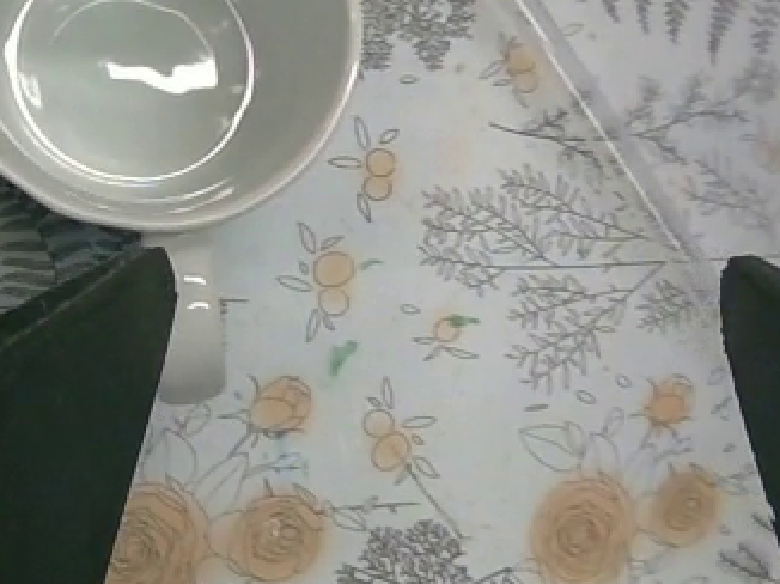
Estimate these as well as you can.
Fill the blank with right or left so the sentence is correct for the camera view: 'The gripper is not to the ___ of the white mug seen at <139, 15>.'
Left
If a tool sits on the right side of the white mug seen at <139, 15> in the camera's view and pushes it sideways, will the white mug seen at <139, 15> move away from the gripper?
Yes
